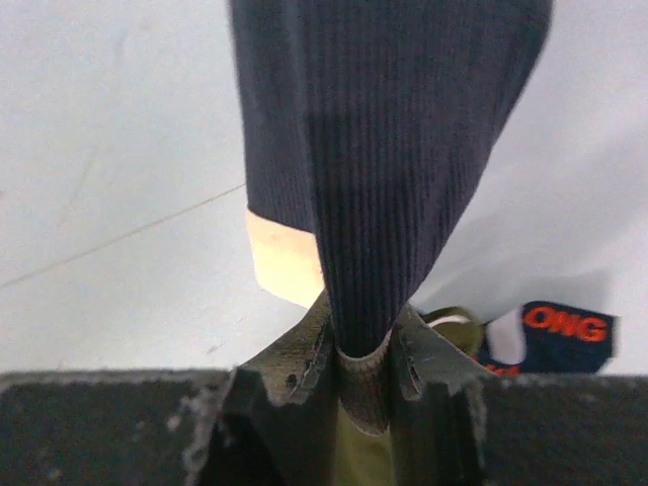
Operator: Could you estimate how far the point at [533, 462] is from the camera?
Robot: 2.9 centimeters
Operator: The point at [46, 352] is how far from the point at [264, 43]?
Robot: 14.9 centimeters
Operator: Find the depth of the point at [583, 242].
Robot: 31.6 centimeters
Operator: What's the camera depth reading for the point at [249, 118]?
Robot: 15.5 centimeters
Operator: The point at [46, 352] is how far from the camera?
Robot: 18.4 centimeters
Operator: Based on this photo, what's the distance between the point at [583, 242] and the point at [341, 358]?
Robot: 28.7 centimeters
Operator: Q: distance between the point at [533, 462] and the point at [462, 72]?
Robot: 10.9 centimeters
